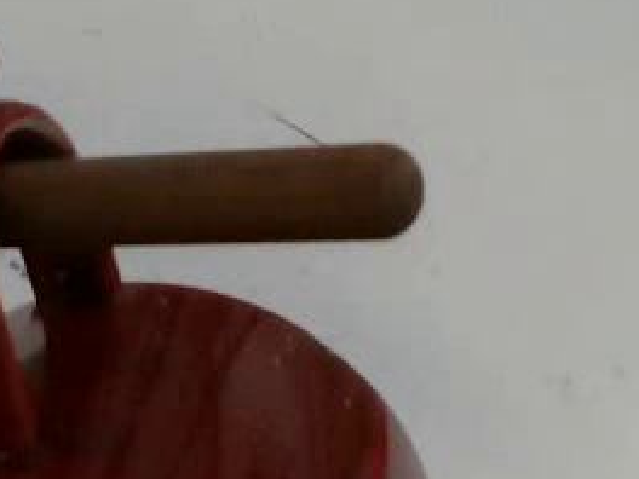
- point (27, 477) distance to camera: 145 mm
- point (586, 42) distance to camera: 615 mm
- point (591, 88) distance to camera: 601 mm
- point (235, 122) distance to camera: 553 mm
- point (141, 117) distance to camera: 545 mm
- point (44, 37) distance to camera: 558 mm
